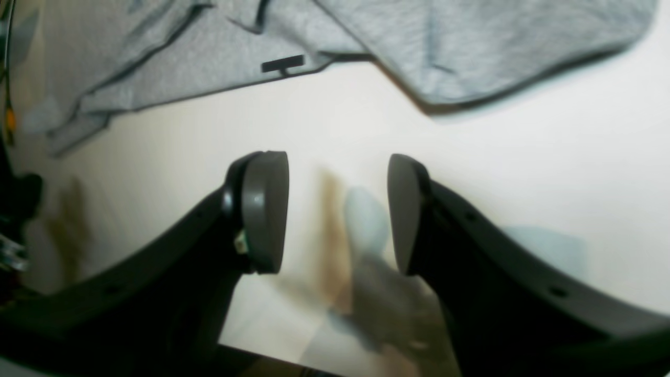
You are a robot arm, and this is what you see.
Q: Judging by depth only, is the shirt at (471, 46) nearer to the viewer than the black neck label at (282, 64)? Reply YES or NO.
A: YES
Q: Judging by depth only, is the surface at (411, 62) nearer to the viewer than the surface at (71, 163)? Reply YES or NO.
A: YES
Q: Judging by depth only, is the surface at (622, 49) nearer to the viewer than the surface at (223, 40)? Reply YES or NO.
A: YES
